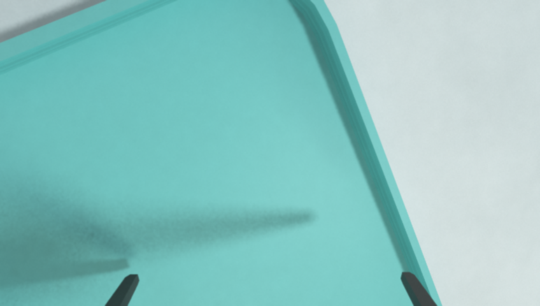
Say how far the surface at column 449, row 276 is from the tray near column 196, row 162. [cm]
17.2 centimetres
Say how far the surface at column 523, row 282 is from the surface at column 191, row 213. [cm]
23.9 centimetres
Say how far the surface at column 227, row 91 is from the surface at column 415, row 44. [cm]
10.1 centimetres
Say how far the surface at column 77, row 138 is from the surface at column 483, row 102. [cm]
20.6 centimetres
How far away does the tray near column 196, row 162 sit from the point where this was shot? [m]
0.118 metres
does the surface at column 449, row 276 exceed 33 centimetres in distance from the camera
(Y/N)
N
